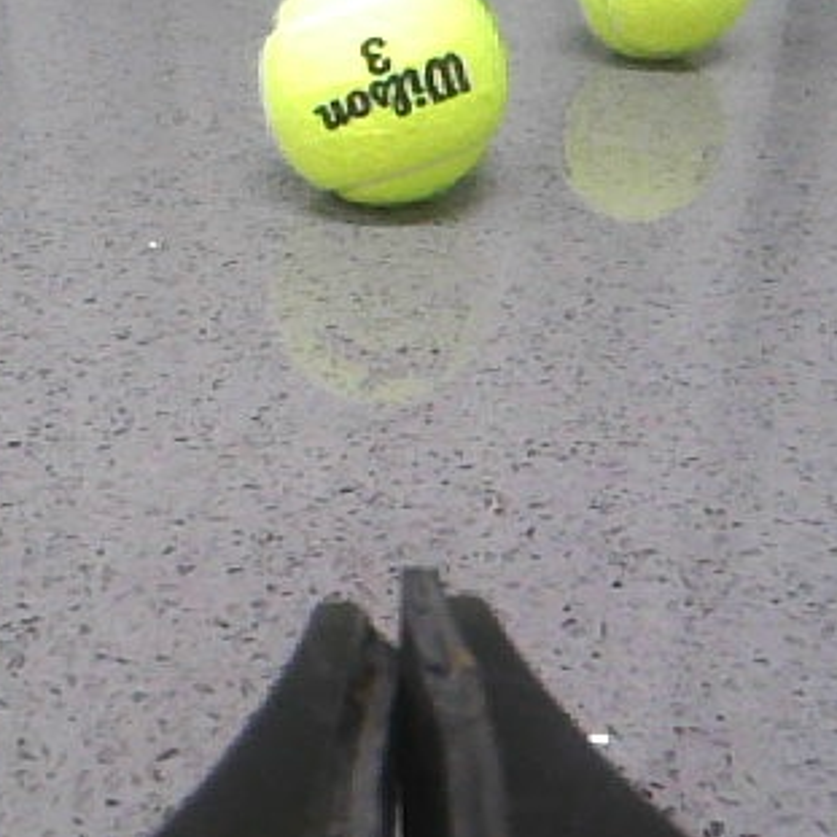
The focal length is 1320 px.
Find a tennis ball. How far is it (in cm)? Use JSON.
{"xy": [380, 63], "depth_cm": 32.8}
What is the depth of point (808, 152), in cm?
41.8
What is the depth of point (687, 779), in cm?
18.8
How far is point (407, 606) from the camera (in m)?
0.11
